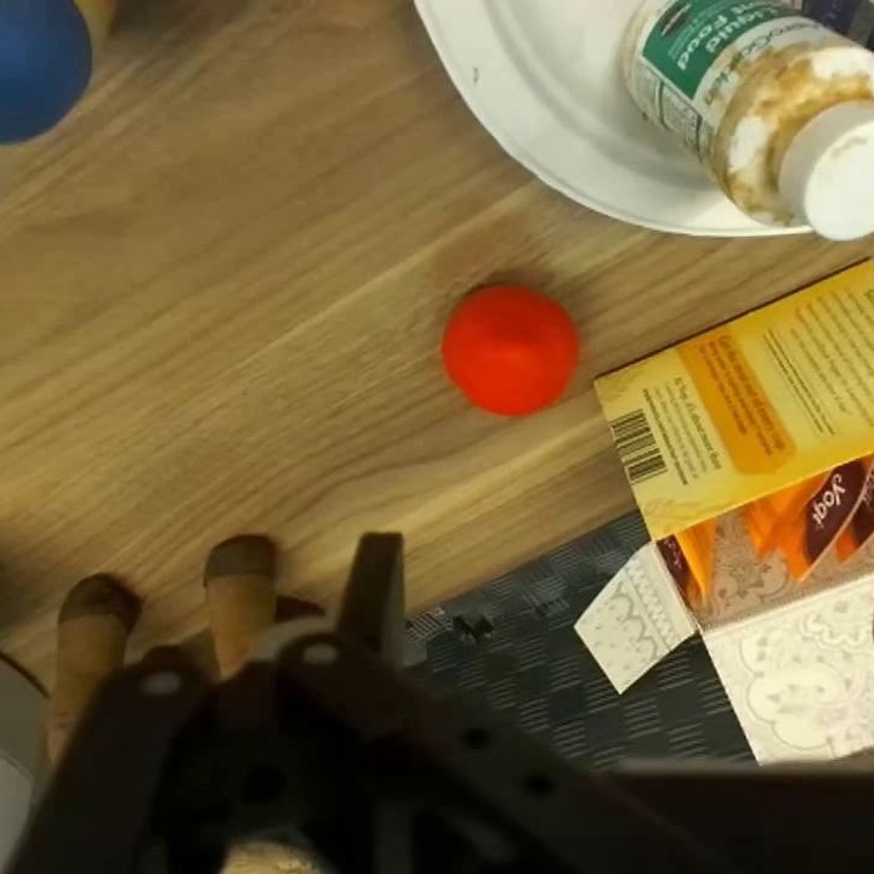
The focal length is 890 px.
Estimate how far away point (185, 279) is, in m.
0.289
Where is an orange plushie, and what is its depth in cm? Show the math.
Position in the image: (511, 350)
Endpoints: (446, 325), (574, 376)
Apparent size = √((574 - 446)² + (376 - 325)²) = 138 px
Real size ≈ 4.5 cm
Depth = focal length × real size / apparent size = 890 × 4.5 / 138 = 29.0 cm
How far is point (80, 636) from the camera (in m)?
0.365
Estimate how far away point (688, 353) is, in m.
0.329
